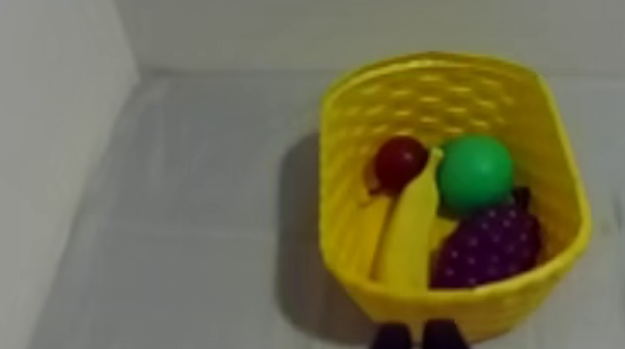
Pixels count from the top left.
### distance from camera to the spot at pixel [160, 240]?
0.589 metres

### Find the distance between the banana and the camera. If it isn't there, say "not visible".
0.530 metres

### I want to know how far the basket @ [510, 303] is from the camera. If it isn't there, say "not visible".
0.419 metres

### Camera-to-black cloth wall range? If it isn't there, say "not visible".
not visible

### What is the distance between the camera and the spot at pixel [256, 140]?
0.651 metres

